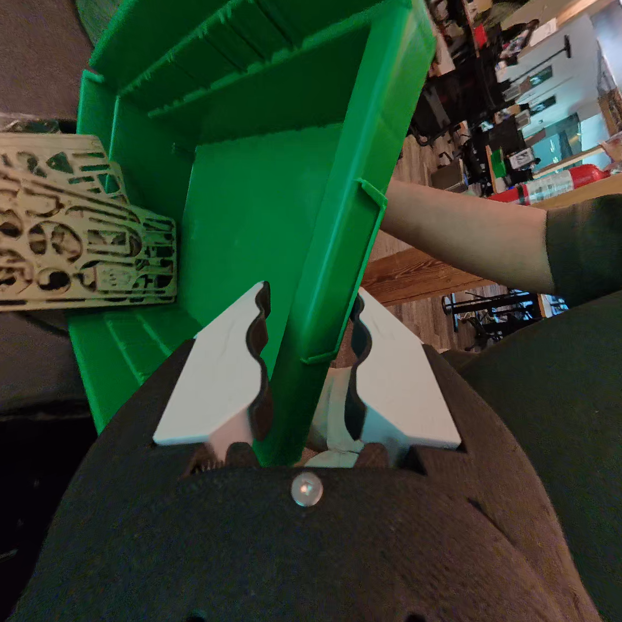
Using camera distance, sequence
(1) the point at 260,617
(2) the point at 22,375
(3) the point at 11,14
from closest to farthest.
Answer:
(1) the point at 260,617, (2) the point at 22,375, (3) the point at 11,14

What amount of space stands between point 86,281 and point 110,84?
0.18 m

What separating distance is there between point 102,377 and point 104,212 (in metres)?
0.15

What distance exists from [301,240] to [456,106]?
9.397 ft

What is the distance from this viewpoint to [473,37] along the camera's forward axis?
406.7cm

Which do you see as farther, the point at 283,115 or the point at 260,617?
the point at 283,115

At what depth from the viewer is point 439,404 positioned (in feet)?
0.23

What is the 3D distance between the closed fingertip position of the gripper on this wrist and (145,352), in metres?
0.14

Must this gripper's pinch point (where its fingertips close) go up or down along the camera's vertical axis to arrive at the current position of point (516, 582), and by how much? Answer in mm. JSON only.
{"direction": "down", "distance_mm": 56}

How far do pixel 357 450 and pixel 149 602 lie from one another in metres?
0.37

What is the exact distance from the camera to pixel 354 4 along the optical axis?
101 millimetres

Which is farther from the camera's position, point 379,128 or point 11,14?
point 11,14

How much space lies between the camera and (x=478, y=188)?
13.723ft

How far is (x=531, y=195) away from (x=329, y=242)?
106.1 cm

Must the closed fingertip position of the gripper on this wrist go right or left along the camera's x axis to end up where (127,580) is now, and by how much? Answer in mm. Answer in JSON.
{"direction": "left", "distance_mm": 28}

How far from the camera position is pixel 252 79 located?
157 mm

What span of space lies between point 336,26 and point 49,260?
0.24 metres

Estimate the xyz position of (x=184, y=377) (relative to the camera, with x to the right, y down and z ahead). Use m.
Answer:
(-0.038, 0.020, 0.079)

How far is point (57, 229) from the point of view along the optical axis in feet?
0.66

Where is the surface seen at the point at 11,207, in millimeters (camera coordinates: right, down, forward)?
(-211, -73, 183)

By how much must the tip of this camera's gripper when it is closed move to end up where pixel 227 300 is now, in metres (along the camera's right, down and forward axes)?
(-0.071, 0.005, 0.071)

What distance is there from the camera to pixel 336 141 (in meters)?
0.16

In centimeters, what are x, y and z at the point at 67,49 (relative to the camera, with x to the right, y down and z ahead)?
(-22.6, -24.3, 24.2)

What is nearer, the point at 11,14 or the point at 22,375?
the point at 22,375

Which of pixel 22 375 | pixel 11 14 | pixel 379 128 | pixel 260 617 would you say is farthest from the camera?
pixel 11 14

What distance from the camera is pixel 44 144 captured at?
0.668 ft

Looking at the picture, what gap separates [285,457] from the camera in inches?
5.24
